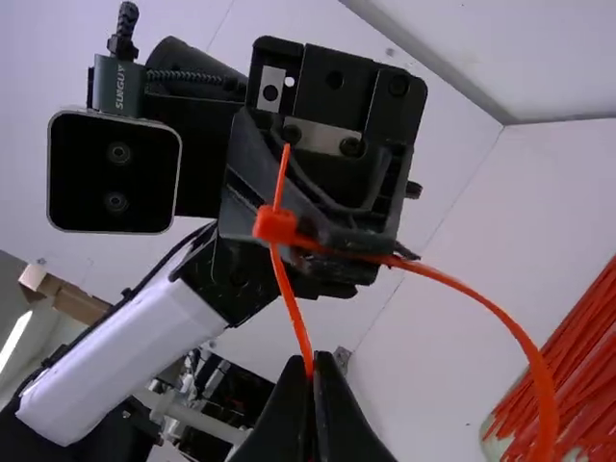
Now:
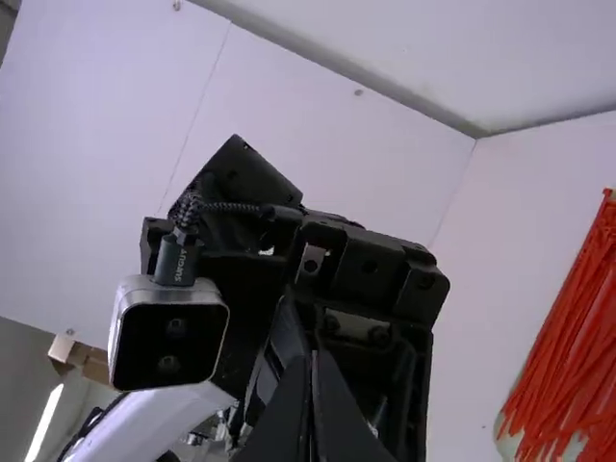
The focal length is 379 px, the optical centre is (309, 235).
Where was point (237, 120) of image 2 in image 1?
hidden
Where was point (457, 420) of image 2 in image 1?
[440, 412]
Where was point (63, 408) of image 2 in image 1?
[29, 335]
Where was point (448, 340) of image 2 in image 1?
[441, 330]
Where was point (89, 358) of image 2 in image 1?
[61, 290]
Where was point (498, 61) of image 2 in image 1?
[559, 37]
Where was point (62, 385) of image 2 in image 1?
[30, 312]
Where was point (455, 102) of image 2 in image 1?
[493, 80]
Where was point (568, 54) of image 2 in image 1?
out of view
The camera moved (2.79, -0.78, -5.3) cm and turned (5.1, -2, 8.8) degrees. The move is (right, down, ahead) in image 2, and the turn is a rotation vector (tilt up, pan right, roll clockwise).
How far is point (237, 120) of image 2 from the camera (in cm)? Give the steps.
In image 1: hidden, so can't triangulate
Estimated depth ≈ 80.5 cm
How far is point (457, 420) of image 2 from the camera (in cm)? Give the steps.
In image 1: (440, 412)
Lens distortion: small
With the camera's turn undone = (440, 412) rotated by (-5.1, 2, -8.8) degrees = (491, 433)
Parallax in x = 491 − 457 = 34 px
Pixels from centre = 491 − 309 = 182 px
Depth = (focal length × move right − pixels from centre × move ahead) ÷ parallax = (379 × 2.79 − 182 × (-5.3)) ÷ 34 = (1057.41 − (-964.6)) ÷ 34 = 2022.01 ÷ 34 = 59.5 cm
